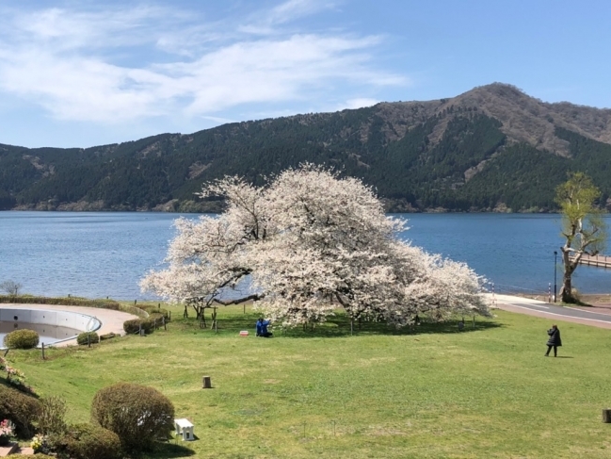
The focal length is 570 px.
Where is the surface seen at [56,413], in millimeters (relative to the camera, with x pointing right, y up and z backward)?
(-4843, -3578, -11121)

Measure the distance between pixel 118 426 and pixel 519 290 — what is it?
6808cm

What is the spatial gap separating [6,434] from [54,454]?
106cm

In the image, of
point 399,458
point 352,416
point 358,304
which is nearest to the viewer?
point 399,458

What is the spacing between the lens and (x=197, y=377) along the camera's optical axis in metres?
21.8

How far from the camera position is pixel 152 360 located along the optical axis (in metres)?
24.9

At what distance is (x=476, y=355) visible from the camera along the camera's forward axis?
26.6m

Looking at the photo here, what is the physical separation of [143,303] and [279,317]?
58.1 ft

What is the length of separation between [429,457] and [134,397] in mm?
7004

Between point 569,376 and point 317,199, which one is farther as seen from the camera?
point 317,199

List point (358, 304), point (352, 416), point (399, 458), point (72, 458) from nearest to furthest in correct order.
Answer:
point (72, 458) → point (399, 458) → point (352, 416) → point (358, 304)

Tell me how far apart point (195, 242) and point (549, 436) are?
30300 millimetres

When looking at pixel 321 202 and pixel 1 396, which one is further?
pixel 321 202

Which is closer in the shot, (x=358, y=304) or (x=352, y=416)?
(x=352, y=416)

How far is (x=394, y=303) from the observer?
3722 centimetres

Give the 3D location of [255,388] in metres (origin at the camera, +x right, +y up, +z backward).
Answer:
(-1.76, -5.60, -20.09)

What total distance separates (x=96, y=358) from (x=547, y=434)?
1851 cm

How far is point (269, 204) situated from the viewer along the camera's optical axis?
40810mm

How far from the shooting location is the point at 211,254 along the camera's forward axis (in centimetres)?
4181

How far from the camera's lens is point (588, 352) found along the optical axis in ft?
92.5

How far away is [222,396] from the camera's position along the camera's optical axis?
1893 centimetres

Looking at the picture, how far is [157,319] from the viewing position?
3687 cm

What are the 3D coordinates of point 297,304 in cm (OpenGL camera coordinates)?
(-48, -475, -3600)
